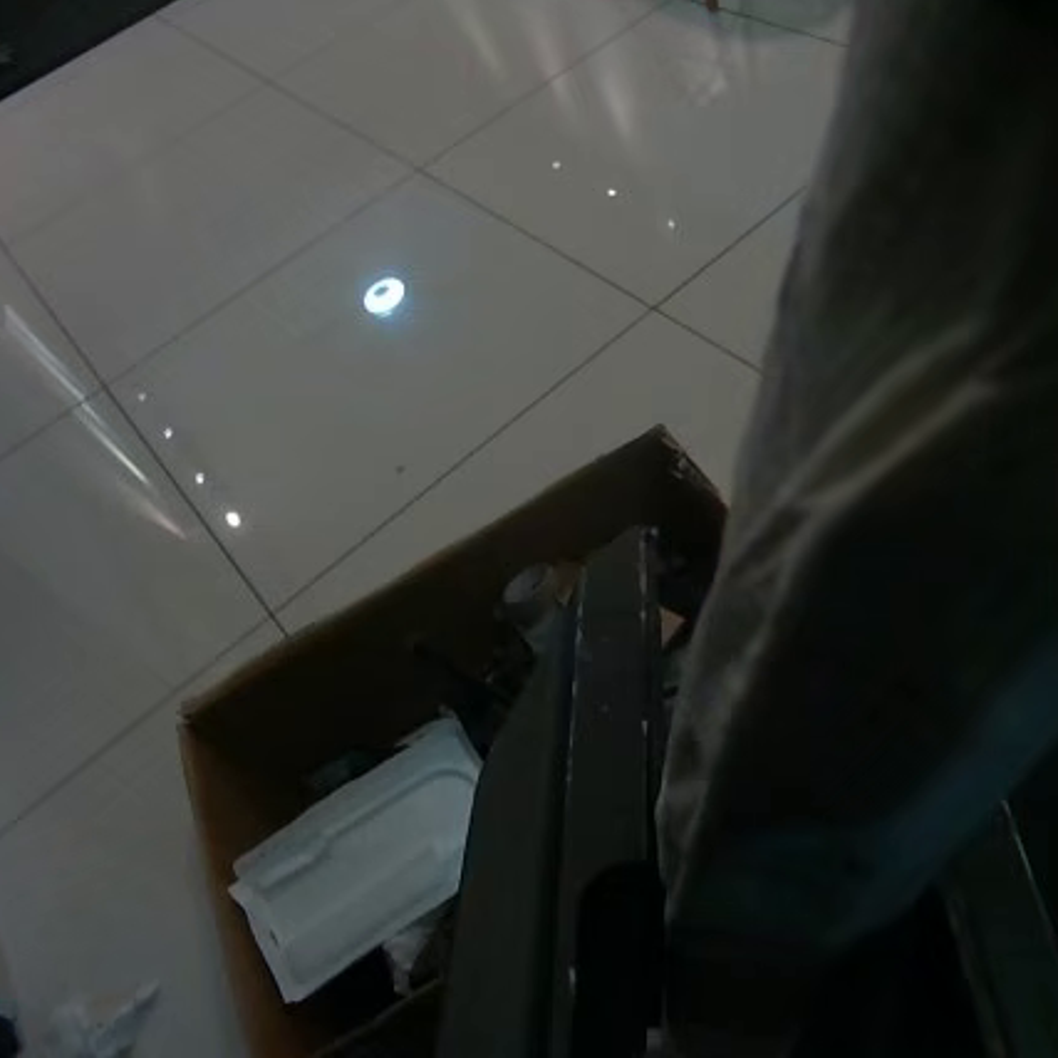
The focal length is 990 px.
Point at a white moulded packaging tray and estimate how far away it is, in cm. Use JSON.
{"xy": [367, 861], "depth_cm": 70.4}
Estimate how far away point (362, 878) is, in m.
0.698
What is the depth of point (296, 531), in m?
1.083
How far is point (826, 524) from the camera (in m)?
0.063
